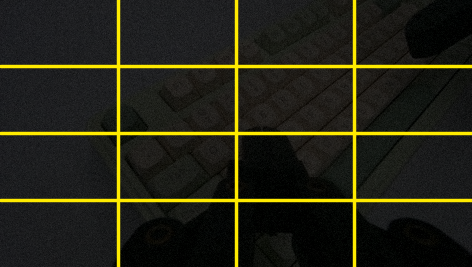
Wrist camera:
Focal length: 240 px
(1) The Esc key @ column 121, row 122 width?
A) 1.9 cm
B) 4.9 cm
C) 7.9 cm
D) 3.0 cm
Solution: A
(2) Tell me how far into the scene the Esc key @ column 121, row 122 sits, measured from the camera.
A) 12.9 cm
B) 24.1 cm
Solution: A
